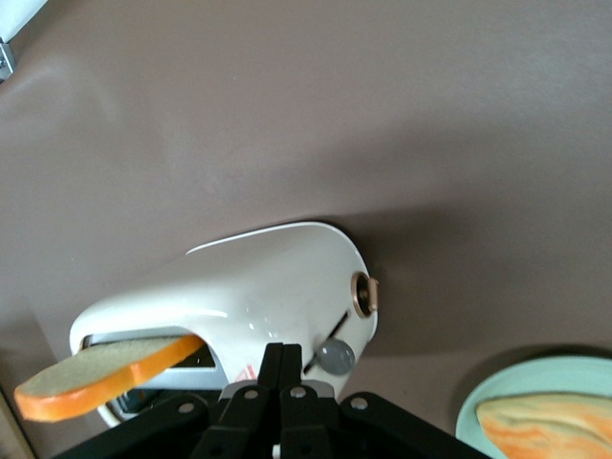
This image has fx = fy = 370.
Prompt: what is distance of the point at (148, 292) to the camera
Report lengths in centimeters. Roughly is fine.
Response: About 26 centimeters

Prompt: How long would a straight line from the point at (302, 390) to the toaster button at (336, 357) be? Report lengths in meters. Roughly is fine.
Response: About 0.11 meters

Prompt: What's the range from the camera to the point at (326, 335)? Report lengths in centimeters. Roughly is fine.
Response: About 25 centimeters

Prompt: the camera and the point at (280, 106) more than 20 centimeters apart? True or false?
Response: True

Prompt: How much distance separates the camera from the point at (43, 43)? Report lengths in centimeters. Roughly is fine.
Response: About 45 centimeters

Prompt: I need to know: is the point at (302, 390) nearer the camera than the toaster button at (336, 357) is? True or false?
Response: True

